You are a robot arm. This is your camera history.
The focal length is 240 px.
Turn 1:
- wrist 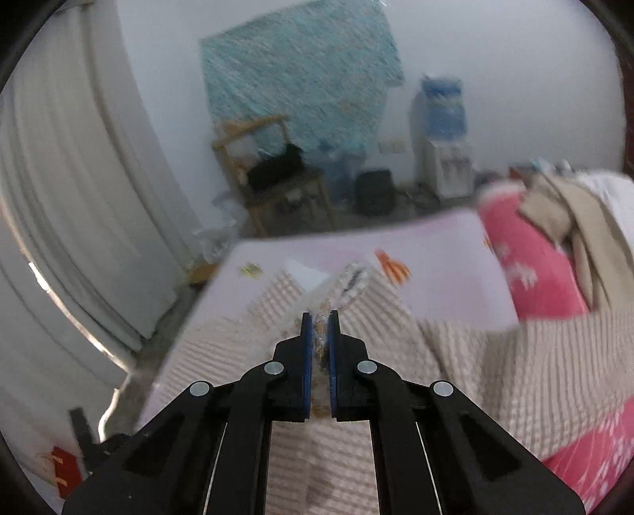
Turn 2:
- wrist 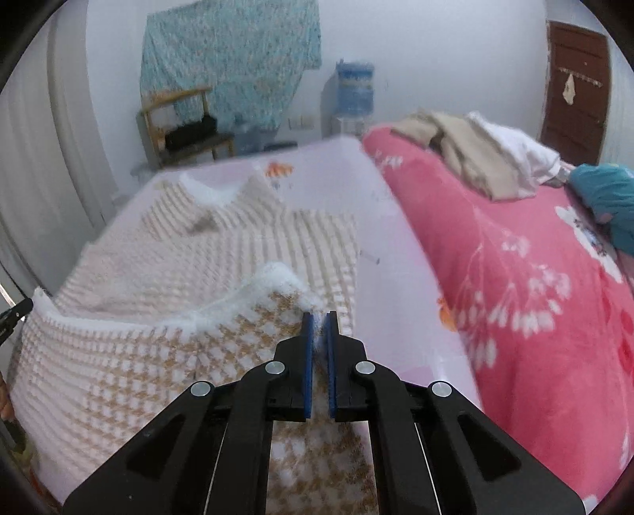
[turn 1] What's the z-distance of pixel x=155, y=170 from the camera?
1.14 meters.
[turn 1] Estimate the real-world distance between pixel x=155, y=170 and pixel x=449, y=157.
1.74 meters.
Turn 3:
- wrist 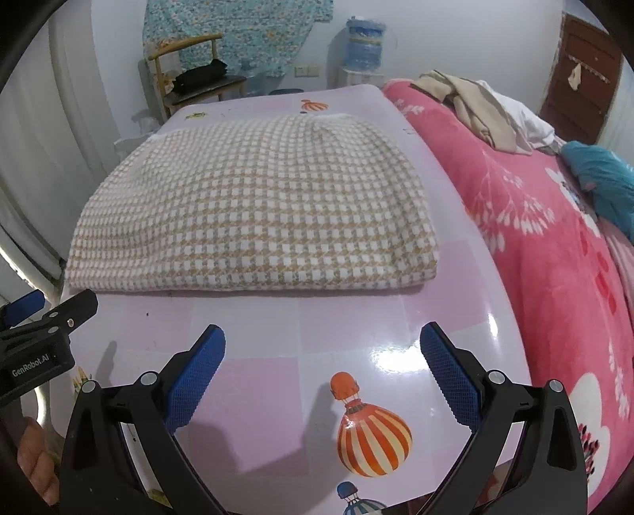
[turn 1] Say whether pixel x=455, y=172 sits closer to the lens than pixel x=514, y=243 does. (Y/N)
N.
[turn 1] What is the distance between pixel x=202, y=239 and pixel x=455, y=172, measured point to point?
1.58 meters.
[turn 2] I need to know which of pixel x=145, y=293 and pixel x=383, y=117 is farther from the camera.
Pixel x=383, y=117.
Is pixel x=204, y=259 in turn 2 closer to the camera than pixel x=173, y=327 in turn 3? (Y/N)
N.
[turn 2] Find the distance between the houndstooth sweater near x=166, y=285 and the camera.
0.21 meters.
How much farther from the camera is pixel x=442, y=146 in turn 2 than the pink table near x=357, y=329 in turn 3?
0.23 meters.
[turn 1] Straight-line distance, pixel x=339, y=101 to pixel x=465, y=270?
1.39 meters.
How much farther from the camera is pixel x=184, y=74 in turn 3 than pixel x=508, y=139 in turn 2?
0.41 meters.
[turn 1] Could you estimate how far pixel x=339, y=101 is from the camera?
1.29 meters.
